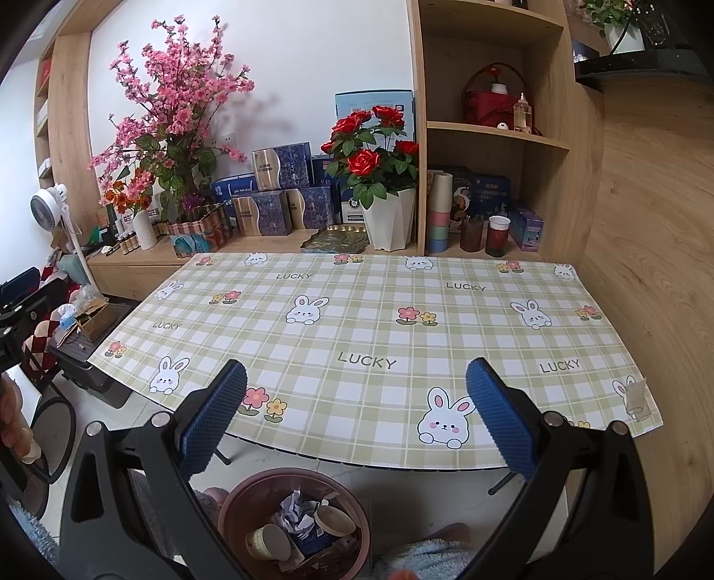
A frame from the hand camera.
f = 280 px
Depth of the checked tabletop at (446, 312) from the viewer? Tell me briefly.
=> The camera is 20.5 in from the checked tabletop at (446, 312).
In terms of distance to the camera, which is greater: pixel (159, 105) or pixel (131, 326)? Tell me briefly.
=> Pixel (159, 105) is farther.
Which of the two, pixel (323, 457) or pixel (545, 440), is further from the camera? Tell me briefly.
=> Pixel (323, 457), I'd say.
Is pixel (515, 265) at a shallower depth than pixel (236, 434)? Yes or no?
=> No
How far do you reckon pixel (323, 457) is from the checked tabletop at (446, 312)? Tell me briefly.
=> Looks like 13.9 in.
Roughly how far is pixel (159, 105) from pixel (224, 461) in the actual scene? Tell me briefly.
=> Approximately 51.6 in.
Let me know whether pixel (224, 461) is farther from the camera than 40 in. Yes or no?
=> No
